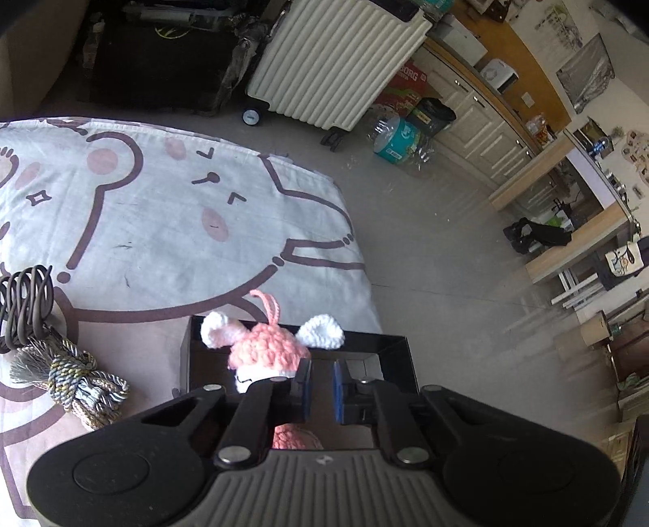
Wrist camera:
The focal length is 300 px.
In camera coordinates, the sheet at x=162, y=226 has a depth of 27.6 cm.
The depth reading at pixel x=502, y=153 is 155.4 cm.
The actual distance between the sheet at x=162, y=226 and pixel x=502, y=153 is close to 203.4 cm.
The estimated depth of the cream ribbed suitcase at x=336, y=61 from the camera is 61.0 cm.
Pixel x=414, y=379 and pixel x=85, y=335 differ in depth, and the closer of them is pixel x=85, y=335.
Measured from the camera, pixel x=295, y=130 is 82.7 cm away.
